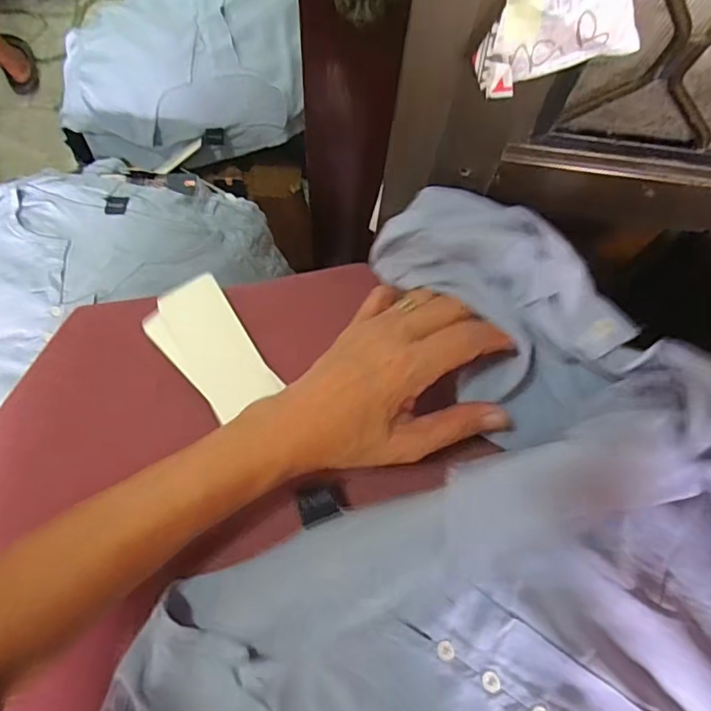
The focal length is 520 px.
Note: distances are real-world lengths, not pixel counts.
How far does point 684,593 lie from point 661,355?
166 millimetres

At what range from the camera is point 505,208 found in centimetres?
28.8

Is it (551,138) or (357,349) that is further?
(357,349)

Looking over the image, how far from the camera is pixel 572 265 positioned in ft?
0.95

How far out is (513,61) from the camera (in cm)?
20.1

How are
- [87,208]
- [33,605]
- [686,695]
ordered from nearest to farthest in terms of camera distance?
[33,605], [686,695], [87,208]

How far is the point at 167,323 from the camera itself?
1.206 ft

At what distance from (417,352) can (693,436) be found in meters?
0.13

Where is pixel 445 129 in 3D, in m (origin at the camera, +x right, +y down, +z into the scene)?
(0.043, -0.109, 0.250)

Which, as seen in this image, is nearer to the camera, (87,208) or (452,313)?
(452,313)

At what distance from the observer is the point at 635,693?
302 millimetres

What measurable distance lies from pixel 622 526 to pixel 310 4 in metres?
0.48

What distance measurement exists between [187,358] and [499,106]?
0.25 meters

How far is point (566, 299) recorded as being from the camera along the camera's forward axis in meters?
0.29

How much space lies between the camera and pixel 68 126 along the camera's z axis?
740 millimetres

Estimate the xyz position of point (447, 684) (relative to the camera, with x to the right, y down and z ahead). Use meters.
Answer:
(0.052, 0.191, 0.306)

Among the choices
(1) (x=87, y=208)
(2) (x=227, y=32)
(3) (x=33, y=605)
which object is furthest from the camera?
(2) (x=227, y=32)

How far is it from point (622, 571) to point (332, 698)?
0.612 feet

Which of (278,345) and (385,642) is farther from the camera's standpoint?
(278,345)

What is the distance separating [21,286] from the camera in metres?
0.55

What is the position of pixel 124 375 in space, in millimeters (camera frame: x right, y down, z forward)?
(-166, 14, 360)

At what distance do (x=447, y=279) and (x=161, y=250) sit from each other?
38.3 centimetres

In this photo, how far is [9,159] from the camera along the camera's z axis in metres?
1.39
